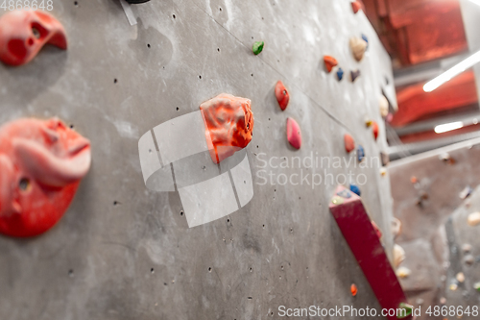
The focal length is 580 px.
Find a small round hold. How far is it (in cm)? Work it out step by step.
Location: (281, 95)
Edges: (278, 81), (284, 109)
Apparent span = sqrt((284 - 278)**2 + (109 - 81)**2) = 29 px
Actual span ~ 10.7 cm
Distance = focal length * actual span / apparent span = 580 * 10.7 / 29 = 214.0 cm
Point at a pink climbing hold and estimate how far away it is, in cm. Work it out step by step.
Location: (294, 134)
Edges: (290, 118), (297, 148)
Apparent span = sqrt((297 - 290)**2 + (148 - 118)**2) = 31 px
Actual span ~ 11.7 cm
Distance = focal length * actual span / apparent span = 580 * 11.7 / 31 = 218.9 cm
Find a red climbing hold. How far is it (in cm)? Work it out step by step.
Location: (227, 125)
Edges: (223, 160), (230, 94)
Apparent span = sqrt((230 - 223)**2 + (160 - 94)**2) = 66 px
Actual span ~ 20.2 cm
Distance = focal length * actual span / apparent span = 580 * 20.2 / 66 = 177.5 cm
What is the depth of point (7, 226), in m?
1.309
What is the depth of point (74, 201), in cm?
143.1
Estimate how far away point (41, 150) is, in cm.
134.7
